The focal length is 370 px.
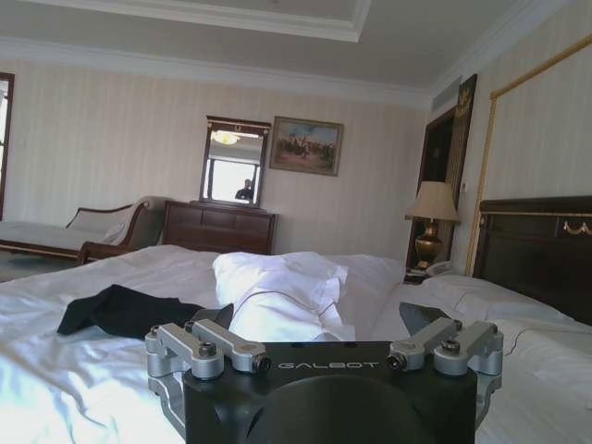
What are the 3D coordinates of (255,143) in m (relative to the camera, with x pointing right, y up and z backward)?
(-0.467, 0.935, -4.123)

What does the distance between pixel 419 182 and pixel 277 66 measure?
2.013m

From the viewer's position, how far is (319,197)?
417.8cm

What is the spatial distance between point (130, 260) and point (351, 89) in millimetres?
3239

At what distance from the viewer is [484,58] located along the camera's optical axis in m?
2.855

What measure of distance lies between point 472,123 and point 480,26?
698 mm

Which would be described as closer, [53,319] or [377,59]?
[53,319]

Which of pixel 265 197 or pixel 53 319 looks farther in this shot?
pixel 265 197

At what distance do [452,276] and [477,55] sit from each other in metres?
1.928

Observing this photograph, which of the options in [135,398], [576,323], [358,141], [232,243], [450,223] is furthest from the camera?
[358,141]

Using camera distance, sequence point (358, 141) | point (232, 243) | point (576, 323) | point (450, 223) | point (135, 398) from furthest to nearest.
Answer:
point (358, 141) → point (232, 243) → point (450, 223) → point (576, 323) → point (135, 398)

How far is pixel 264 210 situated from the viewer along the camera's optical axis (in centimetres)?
417.0

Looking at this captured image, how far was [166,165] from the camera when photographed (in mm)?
4177

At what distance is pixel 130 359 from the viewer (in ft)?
2.487

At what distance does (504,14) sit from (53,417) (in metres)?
3.165

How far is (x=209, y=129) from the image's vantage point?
4.087m

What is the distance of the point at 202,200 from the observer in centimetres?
412.2

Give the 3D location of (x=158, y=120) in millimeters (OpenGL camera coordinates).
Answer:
(-1582, 1210, -4151)

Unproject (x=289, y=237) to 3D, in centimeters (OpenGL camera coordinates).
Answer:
(-9.3, -12.2, -420.4)

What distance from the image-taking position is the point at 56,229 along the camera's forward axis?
3.885m

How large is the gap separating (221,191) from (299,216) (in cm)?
93.5

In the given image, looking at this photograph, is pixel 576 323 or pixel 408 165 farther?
pixel 408 165

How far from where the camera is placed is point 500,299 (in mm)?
1657
